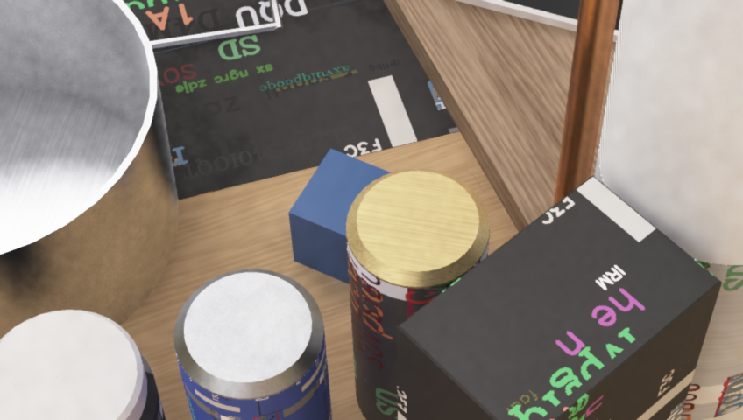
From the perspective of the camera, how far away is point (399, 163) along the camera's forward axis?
75.2 cm

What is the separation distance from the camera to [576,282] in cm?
50.8

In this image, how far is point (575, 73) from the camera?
0.572 meters

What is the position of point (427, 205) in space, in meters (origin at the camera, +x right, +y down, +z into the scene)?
(0.021, -0.002, 0.573)

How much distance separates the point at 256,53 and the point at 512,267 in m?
0.316

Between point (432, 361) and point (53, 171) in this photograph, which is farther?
point (53, 171)

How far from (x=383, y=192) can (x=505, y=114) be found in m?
0.183

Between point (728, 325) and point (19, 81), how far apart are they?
0.384 meters

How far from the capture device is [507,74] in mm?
759

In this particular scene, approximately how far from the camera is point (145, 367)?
59.2 centimetres

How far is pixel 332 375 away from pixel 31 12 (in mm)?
224

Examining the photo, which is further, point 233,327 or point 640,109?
point 233,327

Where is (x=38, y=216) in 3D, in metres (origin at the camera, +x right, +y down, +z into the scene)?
(-0.157, 0.003, 0.732)

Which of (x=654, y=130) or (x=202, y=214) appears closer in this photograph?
(x=654, y=130)

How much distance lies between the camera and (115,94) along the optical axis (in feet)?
2.472

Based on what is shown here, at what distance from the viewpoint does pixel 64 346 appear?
577 mm

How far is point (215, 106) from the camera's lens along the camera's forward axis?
774mm
